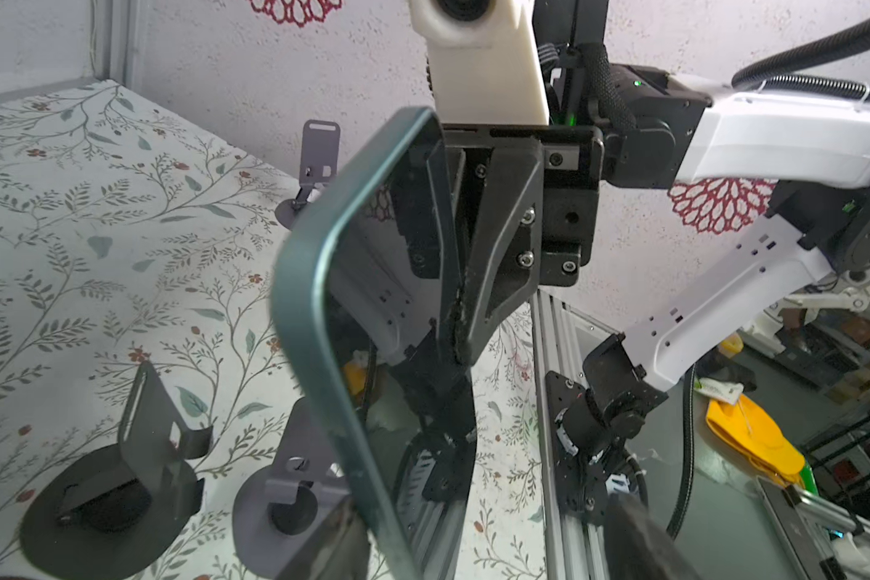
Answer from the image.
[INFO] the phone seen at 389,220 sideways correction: Left: 1.9 centimetres.
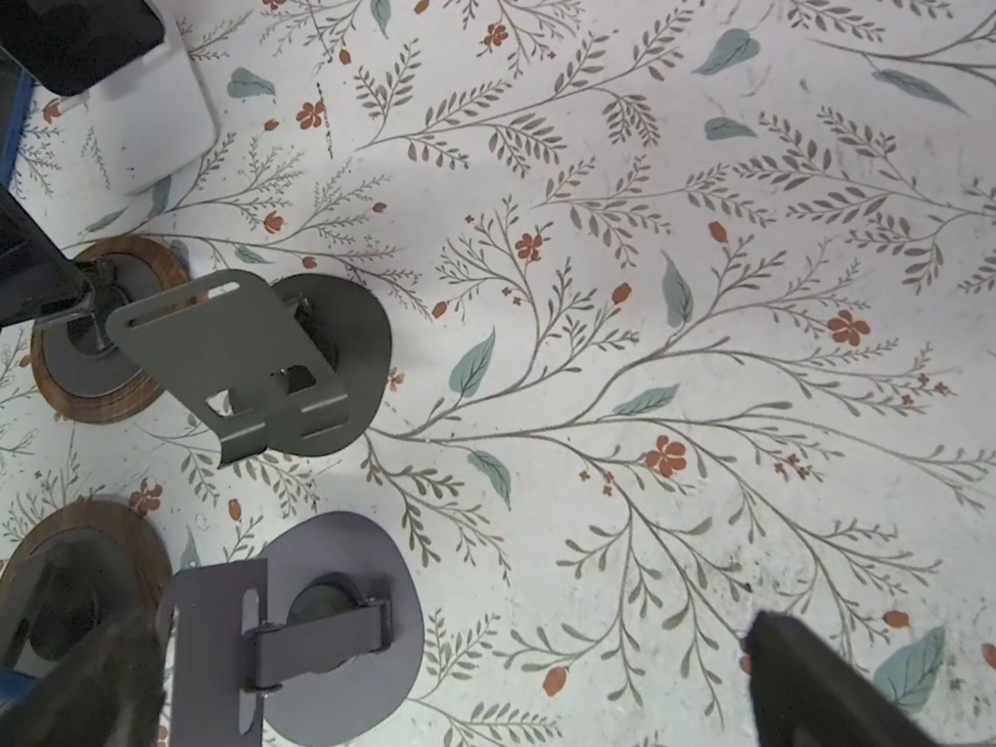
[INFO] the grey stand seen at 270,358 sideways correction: Left: 6.6 centimetres.
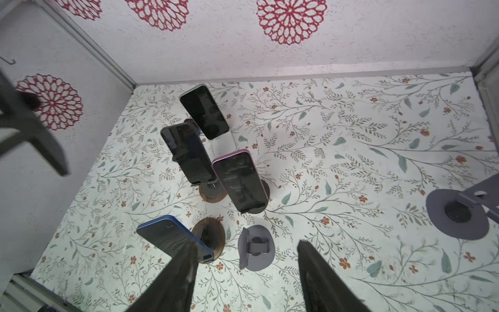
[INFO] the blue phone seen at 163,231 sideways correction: Left: 13.9 centimetres.
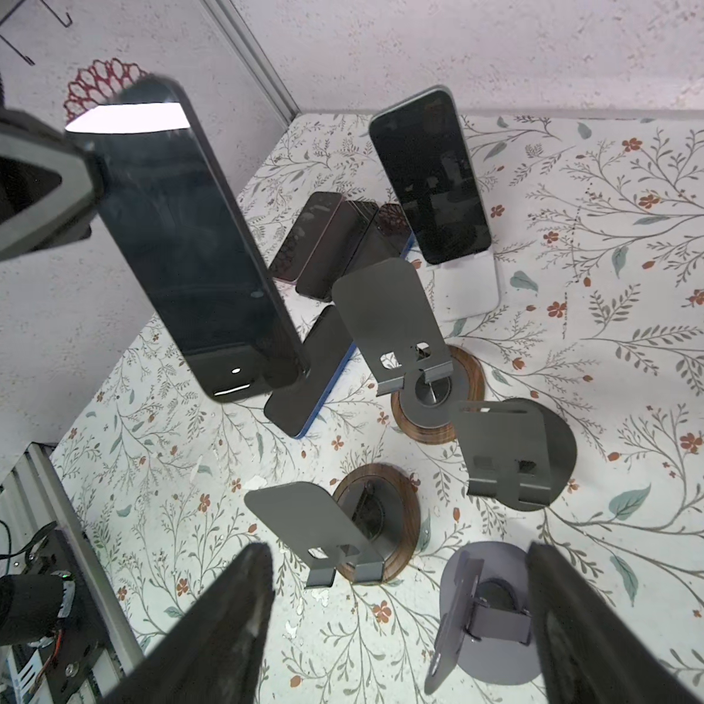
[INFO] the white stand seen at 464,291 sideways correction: Right: 7.1 centimetres.
